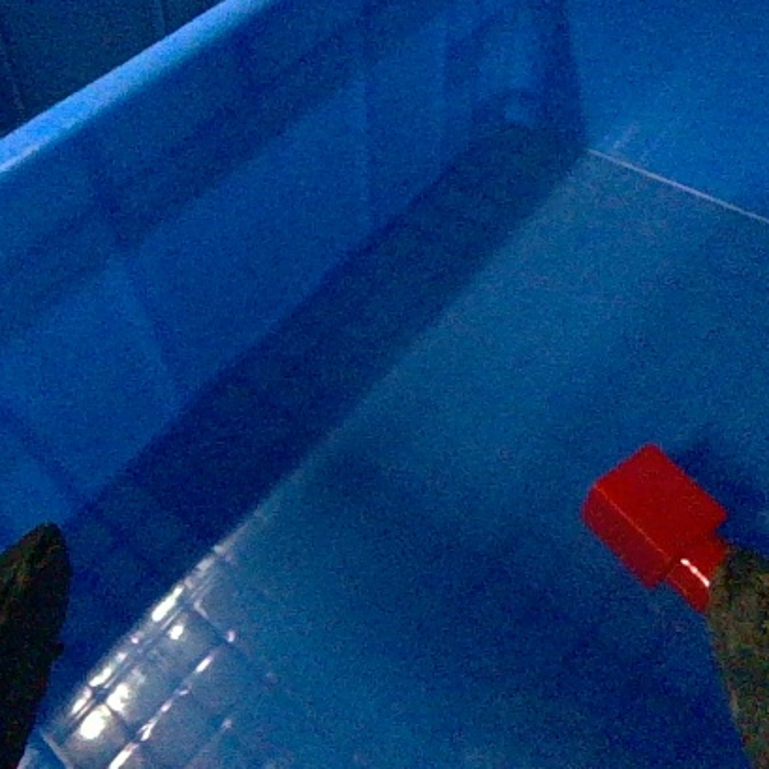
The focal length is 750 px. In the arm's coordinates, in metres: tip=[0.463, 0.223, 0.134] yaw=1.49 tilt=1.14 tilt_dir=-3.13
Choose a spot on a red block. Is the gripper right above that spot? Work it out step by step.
Red block: at (655, 512)
Where the gripper would land: (451, 734)
Gap right in the image ≈ 0.081 m
Gap up in the image ≈ 0.069 m
Image right, in the arm's axes = (cos(yaw), sin(yaw)) = (cos(1.49), sin(1.49)) = (0.081, 0.997)
Image up, in the arm's axes = (-sin(yaw), cos(yaw)) = (-0.997, 0.081)
Move = gap right × image right + gap up × image up = 0.081 × (0.081, 0.997) + 0.069 × (-0.997, 0.081) = (-0.062, 0.086) m
New position = tip + move = (0.463, 0.223) + (-0.062, 0.086) = (0.401, 0.309) m
Distance to move = √((-0.062)² + 0.086²) = 0.106 m
Lined up (within 0.02 m)? 0.106 ≥ 0.02, so no
